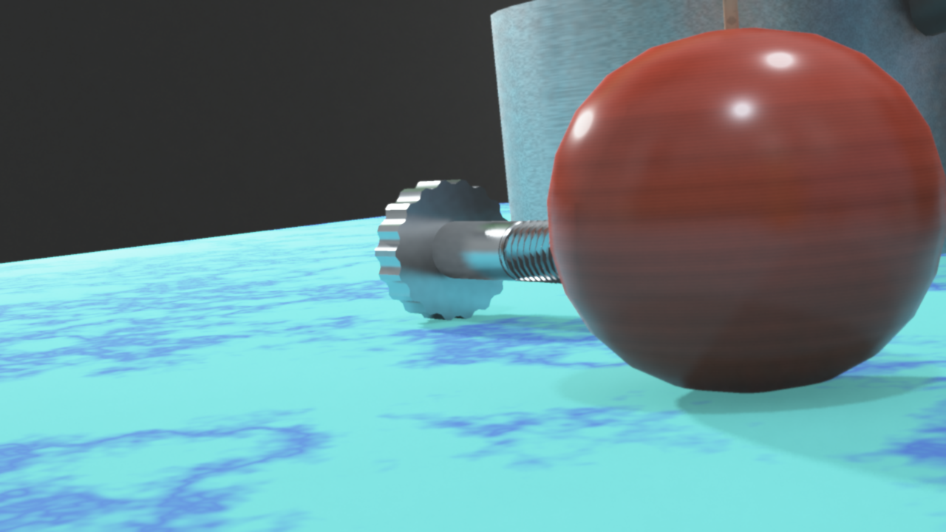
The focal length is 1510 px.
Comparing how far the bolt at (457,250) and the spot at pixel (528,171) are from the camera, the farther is the spot at pixel (528,171).
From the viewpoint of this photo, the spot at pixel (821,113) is 23 centimetres away.
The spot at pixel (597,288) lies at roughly 25 centimetres from the camera.
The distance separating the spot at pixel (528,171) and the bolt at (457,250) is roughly 14 centimetres.
